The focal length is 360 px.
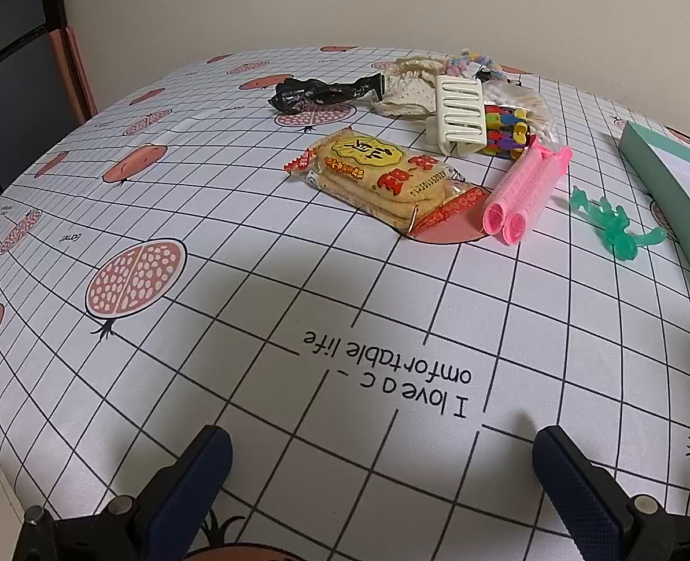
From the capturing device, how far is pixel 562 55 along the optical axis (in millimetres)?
398

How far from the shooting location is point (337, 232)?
0.179m

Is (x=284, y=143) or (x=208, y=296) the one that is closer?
(x=208, y=296)

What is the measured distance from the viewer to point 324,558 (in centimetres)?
8.2

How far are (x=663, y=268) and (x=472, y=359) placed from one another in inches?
5.89

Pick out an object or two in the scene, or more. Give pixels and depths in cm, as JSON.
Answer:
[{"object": "worktop", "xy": [359, 278], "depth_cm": 15.7}]

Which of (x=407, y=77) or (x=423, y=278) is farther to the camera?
(x=407, y=77)

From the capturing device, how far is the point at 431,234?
0.174 metres

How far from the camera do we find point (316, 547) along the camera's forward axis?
0.279ft

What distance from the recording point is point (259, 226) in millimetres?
189

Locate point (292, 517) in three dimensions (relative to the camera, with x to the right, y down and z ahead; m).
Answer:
(-0.018, 0.073, 0.092)

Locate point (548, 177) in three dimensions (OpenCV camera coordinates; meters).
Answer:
(0.113, -0.063, 0.174)

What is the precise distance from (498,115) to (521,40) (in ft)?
1.254

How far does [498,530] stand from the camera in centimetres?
8.2

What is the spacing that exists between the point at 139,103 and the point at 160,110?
142mm

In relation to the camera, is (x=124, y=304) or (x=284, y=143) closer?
(x=124, y=304)

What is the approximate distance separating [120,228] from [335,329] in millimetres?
180

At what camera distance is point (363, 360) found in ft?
0.424
